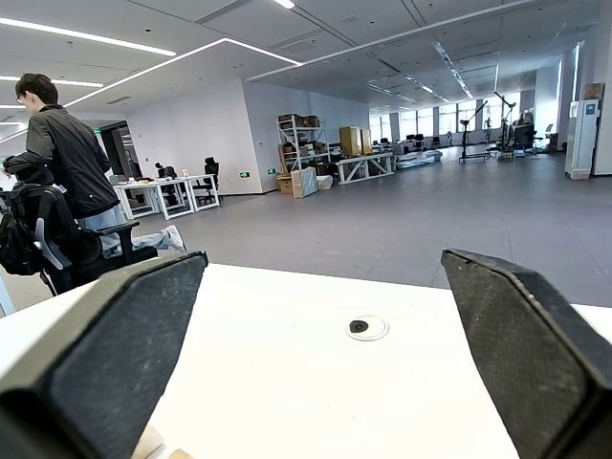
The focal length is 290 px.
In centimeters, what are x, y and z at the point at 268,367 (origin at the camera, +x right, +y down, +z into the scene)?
(-6.0, 15.4, 36.0)

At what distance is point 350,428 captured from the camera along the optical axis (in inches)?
10.56

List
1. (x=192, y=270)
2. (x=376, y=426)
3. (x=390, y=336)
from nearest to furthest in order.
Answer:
(x=192, y=270) < (x=376, y=426) < (x=390, y=336)

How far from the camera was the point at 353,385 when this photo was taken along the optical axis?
0.316m

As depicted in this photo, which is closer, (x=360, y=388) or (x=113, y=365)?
(x=113, y=365)

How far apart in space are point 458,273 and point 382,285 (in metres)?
0.435

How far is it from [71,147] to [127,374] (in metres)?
1.927

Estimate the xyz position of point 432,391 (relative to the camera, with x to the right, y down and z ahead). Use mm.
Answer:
(117, 150, 295)

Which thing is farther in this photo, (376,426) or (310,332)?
(310,332)

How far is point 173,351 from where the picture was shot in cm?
8.1

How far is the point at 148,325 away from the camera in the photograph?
71 mm

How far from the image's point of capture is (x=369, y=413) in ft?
0.921

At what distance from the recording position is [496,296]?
72 millimetres

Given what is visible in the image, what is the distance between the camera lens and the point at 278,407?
302 mm

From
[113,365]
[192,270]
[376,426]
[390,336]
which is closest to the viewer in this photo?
[113,365]

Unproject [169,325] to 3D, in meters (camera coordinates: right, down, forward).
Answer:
(-0.040, 0.022, 0.079)

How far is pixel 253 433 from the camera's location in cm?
27.7

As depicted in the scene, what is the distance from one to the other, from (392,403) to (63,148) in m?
1.875

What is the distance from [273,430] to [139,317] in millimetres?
264

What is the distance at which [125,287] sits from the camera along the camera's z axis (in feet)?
0.212

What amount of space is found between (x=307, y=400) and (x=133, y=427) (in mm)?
272

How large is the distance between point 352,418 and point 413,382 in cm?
7.6

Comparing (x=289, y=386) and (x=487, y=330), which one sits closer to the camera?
(x=487, y=330)
